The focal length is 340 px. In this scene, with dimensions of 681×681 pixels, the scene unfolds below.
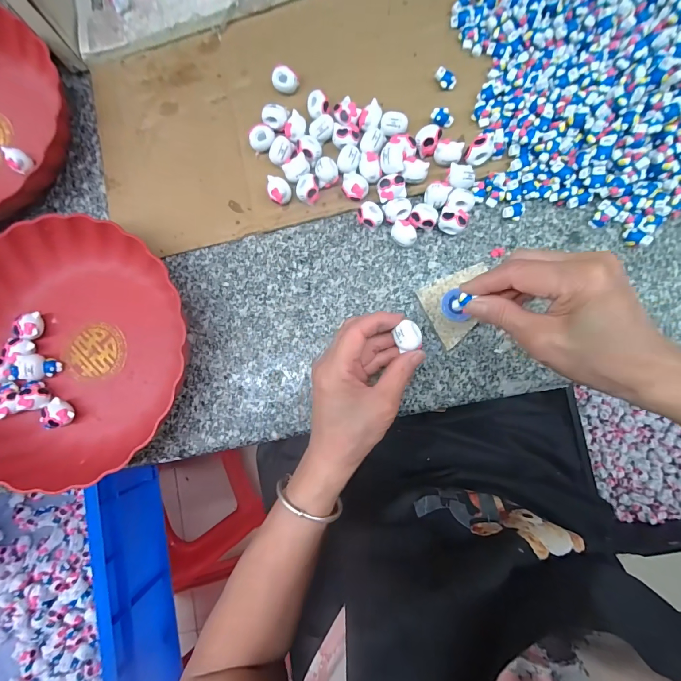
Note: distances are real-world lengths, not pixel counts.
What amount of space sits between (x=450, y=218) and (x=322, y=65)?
0.22 meters

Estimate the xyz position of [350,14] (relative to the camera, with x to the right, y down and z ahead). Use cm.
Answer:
(1.1, -34.0, 35.9)

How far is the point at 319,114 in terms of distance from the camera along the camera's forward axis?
33.8 cm

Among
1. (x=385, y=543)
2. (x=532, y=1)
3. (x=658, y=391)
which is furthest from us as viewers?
(x=532, y=1)

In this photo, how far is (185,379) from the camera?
345mm

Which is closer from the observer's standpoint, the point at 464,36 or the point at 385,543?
the point at 385,543

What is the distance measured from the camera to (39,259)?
1.152ft

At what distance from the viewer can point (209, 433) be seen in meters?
0.34

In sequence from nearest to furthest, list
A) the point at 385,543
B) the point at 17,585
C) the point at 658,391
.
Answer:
1. the point at 658,391
2. the point at 385,543
3. the point at 17,585

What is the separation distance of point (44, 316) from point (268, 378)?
0.809ft

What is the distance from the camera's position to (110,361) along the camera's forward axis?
354 mm

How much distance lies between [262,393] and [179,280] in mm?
147

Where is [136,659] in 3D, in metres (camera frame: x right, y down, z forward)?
(-0.277, 0.434, 0.469)

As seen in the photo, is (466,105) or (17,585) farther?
(17,585)

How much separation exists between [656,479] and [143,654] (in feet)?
3.81

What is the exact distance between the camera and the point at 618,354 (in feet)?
0.65

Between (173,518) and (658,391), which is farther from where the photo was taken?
(173,518)

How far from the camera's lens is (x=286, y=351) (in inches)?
13.46

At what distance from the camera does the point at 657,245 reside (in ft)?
1.07

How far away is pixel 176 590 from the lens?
2.172 ft

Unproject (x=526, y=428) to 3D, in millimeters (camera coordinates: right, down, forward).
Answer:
(219, 104, 405)

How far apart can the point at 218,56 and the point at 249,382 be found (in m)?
0.35

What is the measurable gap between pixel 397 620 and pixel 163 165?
438mm
